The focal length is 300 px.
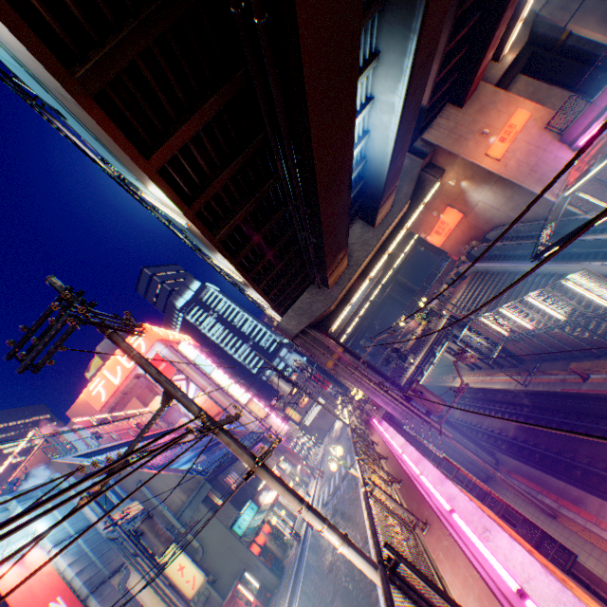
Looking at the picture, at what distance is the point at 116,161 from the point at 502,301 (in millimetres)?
22212

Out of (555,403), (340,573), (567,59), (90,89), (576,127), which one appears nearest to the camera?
(90,89)

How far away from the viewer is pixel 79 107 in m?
4.79

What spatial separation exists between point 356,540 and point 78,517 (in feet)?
43.7

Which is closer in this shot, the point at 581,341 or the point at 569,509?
the point at 569,509

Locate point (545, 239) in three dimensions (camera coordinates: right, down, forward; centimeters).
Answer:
(940, -248, 1177)

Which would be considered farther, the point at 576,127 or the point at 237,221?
the point at 576,127

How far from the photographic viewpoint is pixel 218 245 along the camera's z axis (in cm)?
972

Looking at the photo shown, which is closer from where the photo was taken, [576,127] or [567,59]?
[576,127]

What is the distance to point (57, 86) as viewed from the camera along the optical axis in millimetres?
4527

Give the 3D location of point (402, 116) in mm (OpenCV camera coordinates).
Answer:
(4074, -7700, 12477)

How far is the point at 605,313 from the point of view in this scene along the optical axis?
12.7 meters

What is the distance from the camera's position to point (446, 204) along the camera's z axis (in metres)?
26.2

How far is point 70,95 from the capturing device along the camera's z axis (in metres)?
4.47

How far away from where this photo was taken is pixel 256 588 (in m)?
17.6

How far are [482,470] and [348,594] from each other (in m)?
11.5

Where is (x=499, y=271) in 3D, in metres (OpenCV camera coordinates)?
(14.20, -2.30, 22.00)

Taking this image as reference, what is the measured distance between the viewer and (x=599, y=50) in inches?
918

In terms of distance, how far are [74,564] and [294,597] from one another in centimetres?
976

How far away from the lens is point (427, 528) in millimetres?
5574

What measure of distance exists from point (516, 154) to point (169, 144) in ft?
78.4

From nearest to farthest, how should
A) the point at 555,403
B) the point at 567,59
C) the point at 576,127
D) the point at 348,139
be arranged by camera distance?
1. the point at 348,139
2. the point at 555,403
3. the point at 576,127
4. the point at 567,59

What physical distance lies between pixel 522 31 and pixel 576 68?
208 inches
